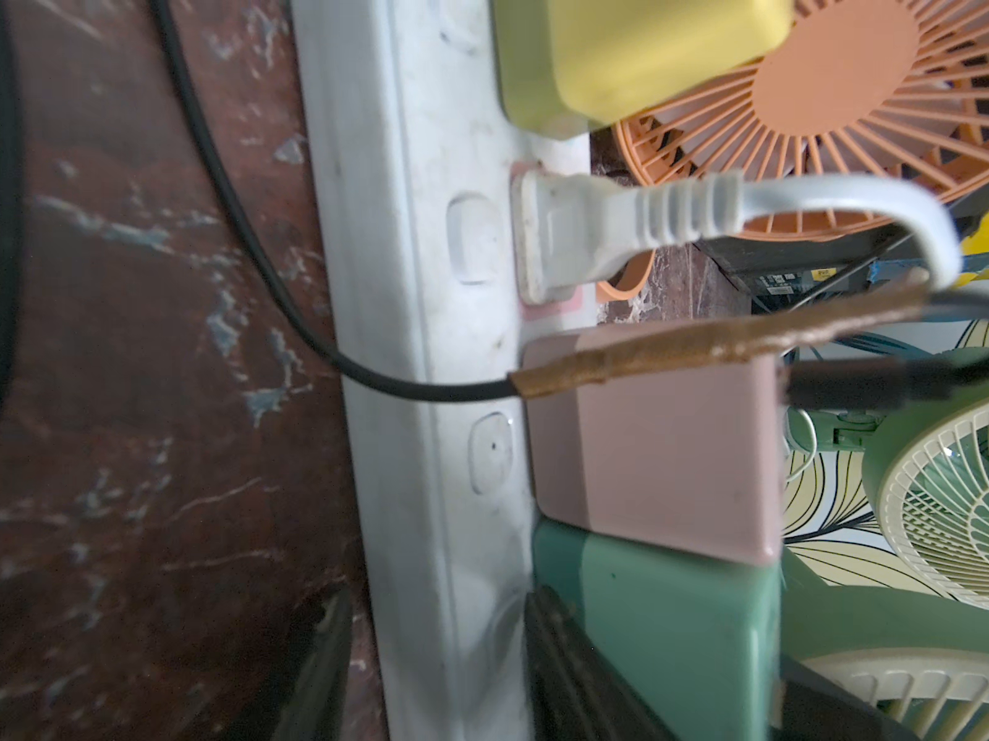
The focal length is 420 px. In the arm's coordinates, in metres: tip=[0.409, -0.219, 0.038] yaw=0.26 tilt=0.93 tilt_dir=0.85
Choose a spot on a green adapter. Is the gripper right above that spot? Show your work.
Green adapter: at (679, 642)
Going straight down, the gripper lands at: (436, 604)
Error right in the image ≈ 0.025 m
Error up in the image ≈ -0.002 m
Image right, in the arm's axes = (cos(yaw), sin(yaw)) = (cos(0.26), sin(0.26)) = (0.966, 0.257)
Image up, in the arm's axes = (-sin(yaw), cos(yaw)) = (-0.257, 0.966)
Move = error right * image right + error up * image up = 0.025 * (0.966, 0.257) + (-0.002) * (-0.257, 0.966) = (0.025, 0.004) m
New position = tip + move = (0.409, -0.219) + (0.025, 0.004) = (0.434, -0.215) m
Distance to move = sqrt(0.025^2 + 0.004^2) = 0.025 m
Lined up (within 0.02 m)? 0.025 >= 0.02, so no
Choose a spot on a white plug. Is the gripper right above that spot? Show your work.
White plug: at (569, 238)
Going straight down, the gripper lands at: (436, 604)
Error right in the image ≈ 0.017 m
Error up in the image ≈ 0.077 m
Image right, in the arm's axes = (cos(yaw), sin(yaw)) = (cos(0.26), sin(0.26)) = (0.966, 0.257)
Image up, in the arm's axes = (-sin(yaw), cos(yaw)) = (-0.257, 0.966)
Move = error right * image right + error up * image up = 0.017 * (0.966, 0.257) + 0.077 * (-0.257, 0.966) = (-0.003, 0.079) m
New position = tip + move = (0.409, -0.219) + (-0.003, 0.079) = (0.406, -0.140) m
Distance to move = sqrt((-0.003)^2 + 0.079^2) = 0.079 m
Lined up (within 0.02 m)? 0.079 >= 0.02, so no
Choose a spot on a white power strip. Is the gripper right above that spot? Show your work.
White power strip: at (401, 297)
Going straight down, the gripper lands at: (436, 604)
Error right in the image ≈ -0.015 m
Error up in the image ≈ 0.063 m
Image right, in the arm's axes = (cos(yaw), sin(yaw)) = (cos(0.26), sin(0.26)) = (0.966, 0.257)
Image up, in the arm's axes = (-sin(yaw), cos(yaw)) = (-0.257, 0.966)
Move = error right * image right + error up * image up = -0.015 * (0.966, 0.257) + 0.063 * (-0.257, 0.966) = (-0.031, 0.057) m
New position = tip + move = (0.409, -0.219) + (-0.031, 0.057) = (0.378, -0.162) m
Distance to move = sqrt((-0.031)^2 + 0.057^2) = 0.065 m
Lined up (within 0.02 m)? 0.065 >= 0.02, so no
